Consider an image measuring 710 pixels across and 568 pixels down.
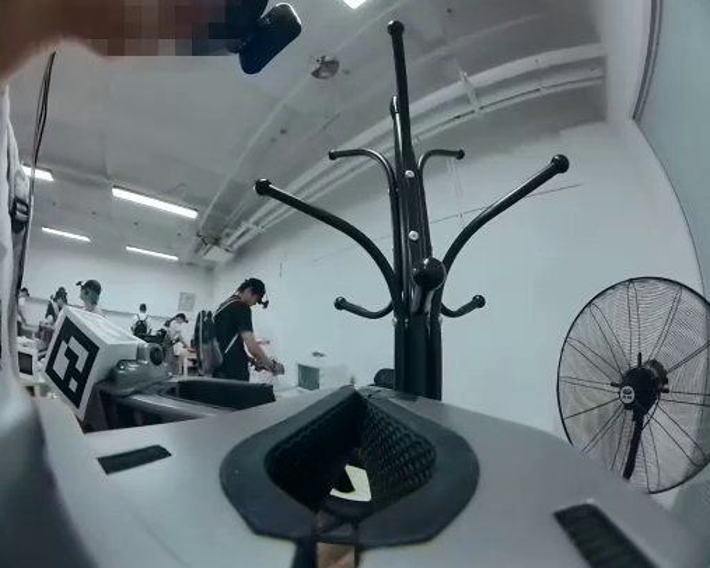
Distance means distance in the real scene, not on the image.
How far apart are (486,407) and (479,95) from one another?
1991 mm

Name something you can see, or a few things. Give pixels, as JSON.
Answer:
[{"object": "stand", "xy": [408, 273]}]

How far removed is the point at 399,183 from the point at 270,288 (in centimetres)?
302.9

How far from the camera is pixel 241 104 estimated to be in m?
1.749

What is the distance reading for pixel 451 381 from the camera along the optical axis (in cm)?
128.5

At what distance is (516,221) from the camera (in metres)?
1.161

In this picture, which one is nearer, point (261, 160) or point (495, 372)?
point (495, 372)

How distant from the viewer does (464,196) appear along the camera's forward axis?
1.422 m

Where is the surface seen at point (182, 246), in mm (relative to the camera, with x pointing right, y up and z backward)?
(-4142, 870, -4245)

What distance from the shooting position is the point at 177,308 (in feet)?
14.428

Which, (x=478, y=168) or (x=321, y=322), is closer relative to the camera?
(x=478, y=168)

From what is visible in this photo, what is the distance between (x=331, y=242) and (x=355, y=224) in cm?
35.8

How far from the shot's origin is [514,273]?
1.137m

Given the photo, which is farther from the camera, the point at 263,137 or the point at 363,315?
the point at 263,137

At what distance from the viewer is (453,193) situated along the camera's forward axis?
1483 millimetres

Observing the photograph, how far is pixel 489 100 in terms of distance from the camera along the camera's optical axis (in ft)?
3.102

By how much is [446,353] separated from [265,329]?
98.40 inches

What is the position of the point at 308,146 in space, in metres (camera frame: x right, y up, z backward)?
(-0.524, 1.549, -2.098)
